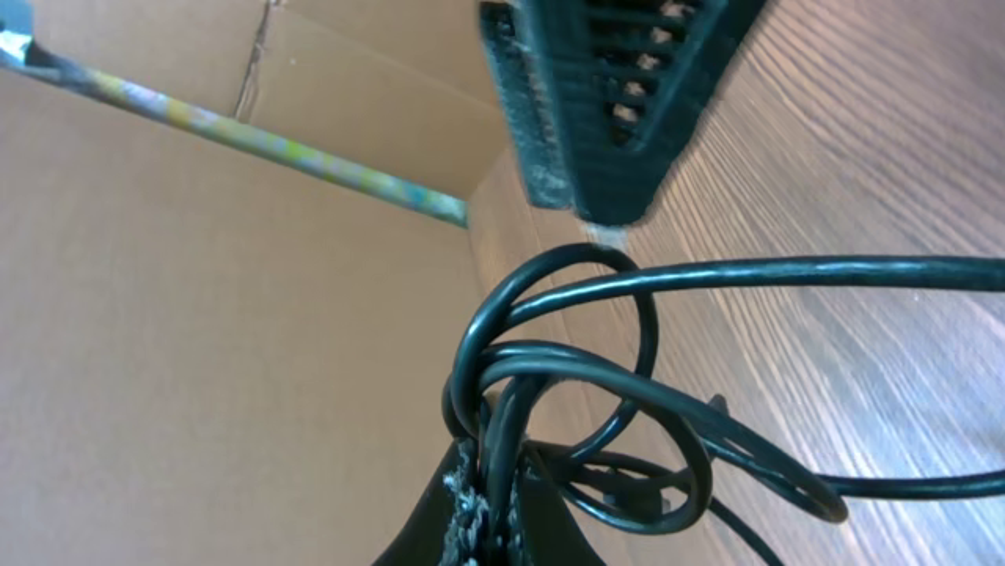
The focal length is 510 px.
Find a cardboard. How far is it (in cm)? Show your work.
Pixel: (343, 99)
Opposite edges: (259, 61), (488, 169)
Span in pixels = sqrt((488 - 259)^2 + (169 - 61)^2) = 253 px
Real span ≈ 42.4 cm
Distance from the camera = focal length * real span / span in pixels = 510 * 42.4 / 253 = 85.5 cm
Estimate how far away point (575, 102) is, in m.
0.096
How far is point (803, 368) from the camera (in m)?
0.438
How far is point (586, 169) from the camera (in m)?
0.101
